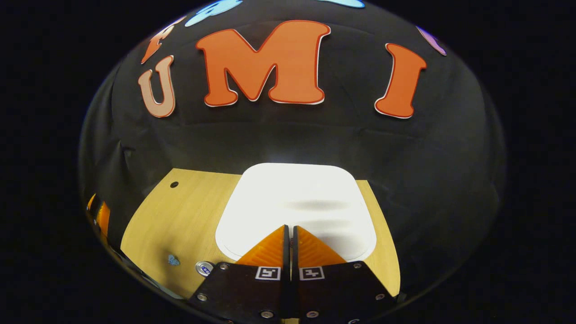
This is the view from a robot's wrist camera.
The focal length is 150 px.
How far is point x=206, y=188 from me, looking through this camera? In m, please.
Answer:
0.533 meters.
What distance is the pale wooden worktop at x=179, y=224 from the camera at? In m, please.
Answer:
0.356 meters.
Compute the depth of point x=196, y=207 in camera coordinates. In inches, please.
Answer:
17.3 inches.
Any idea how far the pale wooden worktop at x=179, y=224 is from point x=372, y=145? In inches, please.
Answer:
29.0 inches.
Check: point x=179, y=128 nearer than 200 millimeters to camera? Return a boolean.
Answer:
False
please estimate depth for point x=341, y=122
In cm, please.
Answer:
37.8 centimeters.
